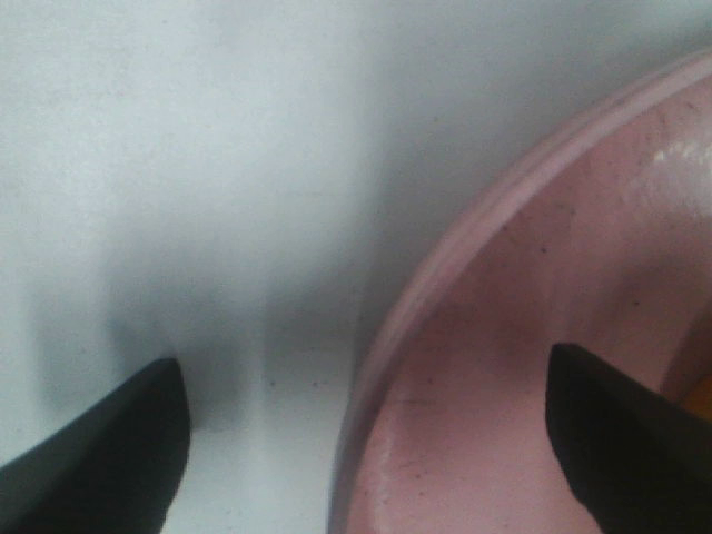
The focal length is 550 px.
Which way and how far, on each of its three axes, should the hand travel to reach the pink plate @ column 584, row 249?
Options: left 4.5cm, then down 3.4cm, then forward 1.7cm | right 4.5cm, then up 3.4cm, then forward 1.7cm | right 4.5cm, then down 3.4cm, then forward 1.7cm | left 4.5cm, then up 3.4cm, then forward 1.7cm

right 4.5cm, then up 3.4cm, then forward 1.7cm

